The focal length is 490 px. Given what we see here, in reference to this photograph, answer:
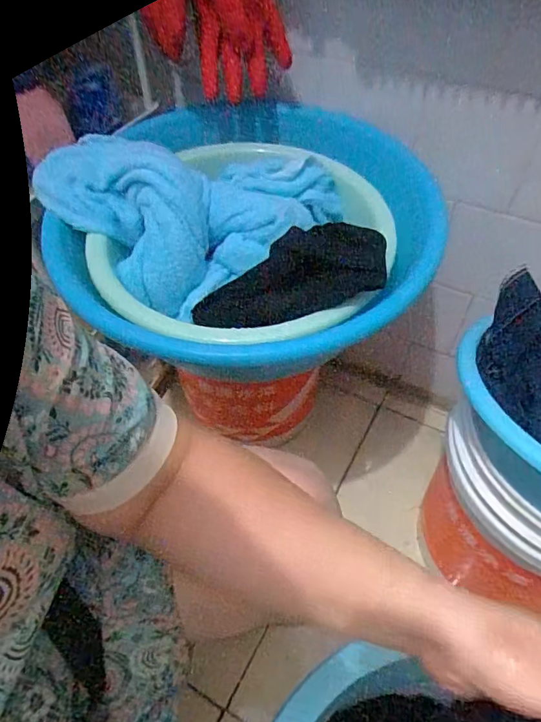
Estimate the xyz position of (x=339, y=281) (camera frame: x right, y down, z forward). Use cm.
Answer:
(7.3, -8.4, 51.5)

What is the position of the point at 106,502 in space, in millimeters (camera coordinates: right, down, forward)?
(-107, 91, 316)

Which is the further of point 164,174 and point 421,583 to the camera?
point 164,174

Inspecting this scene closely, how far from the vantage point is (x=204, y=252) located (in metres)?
0.558

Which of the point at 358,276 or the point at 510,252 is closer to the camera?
the point at 358,276

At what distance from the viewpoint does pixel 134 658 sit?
1.309 feet

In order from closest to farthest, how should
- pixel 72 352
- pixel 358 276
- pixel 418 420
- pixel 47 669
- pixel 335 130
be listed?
pixel 72 352, pixel 47 669, pixel 358 276, pixel 335 130, pixel 418 420

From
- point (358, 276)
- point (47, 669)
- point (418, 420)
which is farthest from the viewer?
point (418, 420)

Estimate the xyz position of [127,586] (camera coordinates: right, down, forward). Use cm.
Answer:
(-11.2, 17.6, 38.1)

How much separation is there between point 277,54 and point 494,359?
0.464 m

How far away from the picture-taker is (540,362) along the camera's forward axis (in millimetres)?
538

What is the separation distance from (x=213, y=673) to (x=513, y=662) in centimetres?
58.6

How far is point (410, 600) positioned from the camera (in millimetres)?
283

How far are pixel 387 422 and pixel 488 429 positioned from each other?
0.494 metres

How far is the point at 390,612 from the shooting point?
28.7 centimetres

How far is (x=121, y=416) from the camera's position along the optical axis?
12.07 inches

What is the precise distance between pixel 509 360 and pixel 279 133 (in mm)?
472

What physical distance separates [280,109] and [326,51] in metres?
0.107

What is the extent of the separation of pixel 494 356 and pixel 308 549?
355mm

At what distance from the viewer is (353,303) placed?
494 millimetres

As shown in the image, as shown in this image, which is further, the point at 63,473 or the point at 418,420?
the point at 418,420

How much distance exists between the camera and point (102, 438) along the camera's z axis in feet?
0.966

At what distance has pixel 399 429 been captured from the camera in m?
0.992
